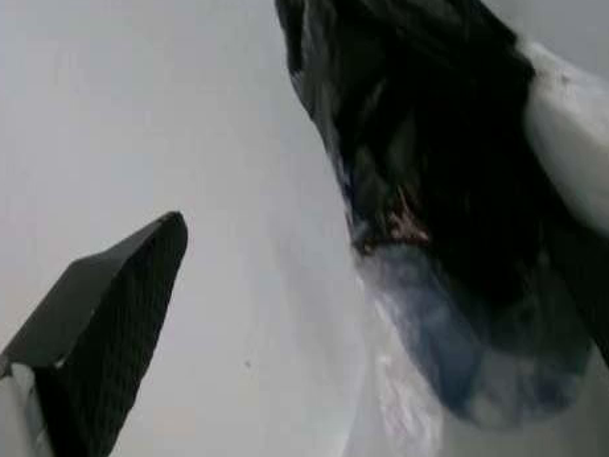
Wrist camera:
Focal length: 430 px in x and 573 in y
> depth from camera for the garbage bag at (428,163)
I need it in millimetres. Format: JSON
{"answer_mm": 106}
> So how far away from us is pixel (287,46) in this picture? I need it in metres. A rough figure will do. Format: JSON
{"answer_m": 0.12}
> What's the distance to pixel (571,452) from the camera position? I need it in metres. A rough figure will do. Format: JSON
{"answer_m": 0.12}
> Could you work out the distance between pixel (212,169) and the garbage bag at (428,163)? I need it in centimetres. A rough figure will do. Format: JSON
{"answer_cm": 10}
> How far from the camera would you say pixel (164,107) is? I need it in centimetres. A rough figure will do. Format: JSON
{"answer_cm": 18}
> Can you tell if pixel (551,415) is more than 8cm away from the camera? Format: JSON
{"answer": true}
